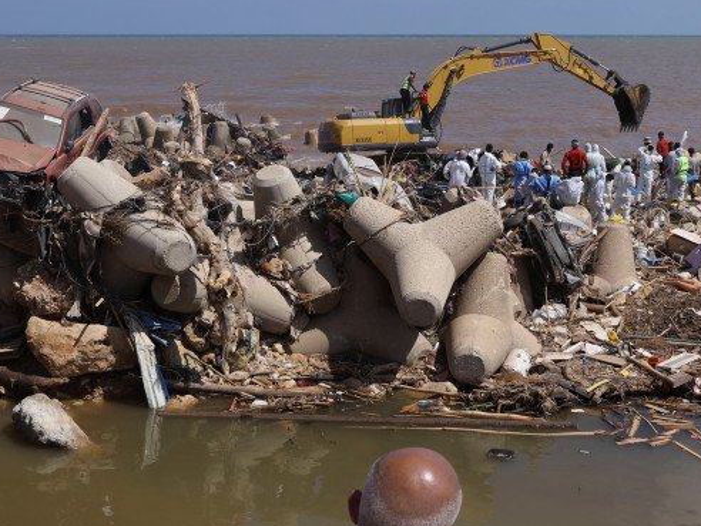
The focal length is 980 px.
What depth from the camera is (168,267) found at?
384 inches

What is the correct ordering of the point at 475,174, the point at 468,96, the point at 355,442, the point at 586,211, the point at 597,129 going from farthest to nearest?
the point at 468,96
the point at 597,129
the point at 475,174
the point at 586,211
the point at 355,442

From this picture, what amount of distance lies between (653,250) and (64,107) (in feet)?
29.2

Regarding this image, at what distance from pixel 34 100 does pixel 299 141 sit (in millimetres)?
18005

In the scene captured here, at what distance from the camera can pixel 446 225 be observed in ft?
36.2

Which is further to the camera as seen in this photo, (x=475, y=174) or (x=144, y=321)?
(x=475, y=174)

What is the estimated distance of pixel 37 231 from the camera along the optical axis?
10.2m

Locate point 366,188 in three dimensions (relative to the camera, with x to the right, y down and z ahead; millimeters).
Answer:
(212, -949, 12621)

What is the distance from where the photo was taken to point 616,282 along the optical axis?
43.1ft

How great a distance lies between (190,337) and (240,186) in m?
5.42

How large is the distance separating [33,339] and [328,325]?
123 inches

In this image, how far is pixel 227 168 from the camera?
18.9 meters

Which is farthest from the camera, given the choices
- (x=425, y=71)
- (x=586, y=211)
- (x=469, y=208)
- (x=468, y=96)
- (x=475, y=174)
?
(x=425, y=71)

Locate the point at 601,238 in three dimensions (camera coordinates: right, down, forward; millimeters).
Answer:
(3463, -334, 13446)

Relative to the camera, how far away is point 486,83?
197 feet

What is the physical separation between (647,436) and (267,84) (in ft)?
165

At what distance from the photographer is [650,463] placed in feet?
28.9

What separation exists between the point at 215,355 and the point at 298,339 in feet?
3.24

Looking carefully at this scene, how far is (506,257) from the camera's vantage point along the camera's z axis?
11721 millimetres

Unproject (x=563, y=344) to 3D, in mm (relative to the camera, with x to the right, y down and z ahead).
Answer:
(2504, 955, 11482)

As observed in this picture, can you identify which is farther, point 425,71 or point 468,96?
point 425,71

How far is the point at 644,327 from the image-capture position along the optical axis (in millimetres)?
11981
